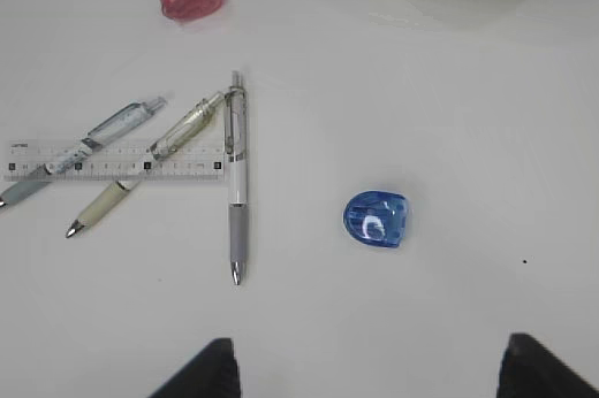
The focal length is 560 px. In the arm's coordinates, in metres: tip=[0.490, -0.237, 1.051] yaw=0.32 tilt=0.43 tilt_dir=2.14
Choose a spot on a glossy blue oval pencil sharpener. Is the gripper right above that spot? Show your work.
Glossy blue oval pencil sharpener: pixel (374, 217)
Spot straight below the gripper: (402, 265)
Gap right in the picture ≈ -0.017 m
Gap up in the picture ≈ 0.033 m
Picture right, in the arm's axes = (cos(yaw), sin(yaw)) = (cos(0.32), sin(0.32)) = (0.949, 0.315)
Picture up, in the arm's axes = (-sin(yaw), cos(yaw)) = (-0.315, 0.949)
Move = gap right * picture right + gap up * picture up = -0.017 * (0.949, 0.315) + 0.033 * (-0.315, 0.949) = (-0.027, 0.026) m
Goal = tip + move = (0.490, -0.237) + (-0.027, 0.026) = (0.463, -0.211) m
Length of the move = sqrt((-0.027)^2 + 0.026^2) = 0.037 m
Lined up (within 0.02 m)? 0.037 >= 0.02, so no
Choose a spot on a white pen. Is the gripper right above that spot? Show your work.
White pen: pixel (236, 129)
Spot straight below the gripper: (402, 265)
Gap right in the picture ≈ -0.115 m
Gap up in the picture ≈ 0.095 m
Picture right, in the arm's axes = (cos(yaw), sin(yaw)) = (cos(0.32), sin(0.32)) = (0.949, 0.315)
Picture up, in the arm's axes = (-sin(yaw), cos(yaw)) = (-0.315, 0.949)
Move = gap right * picture right + gap up * picture up = -0.115 * (0.949, 0.315) + 0.095 * (-0.315, 0.949) = (-0.139, 0.054) m
Goal = tip + move = (0.490, -0.237) + (-0.139, 0.054) = (0.351, -0.183) m
Length of the move = sqrt((-0.139)^2 + 0.054^2) = 0.149 m
Lined up (within 0.02 m)? 0.149 >= 0.02, so no
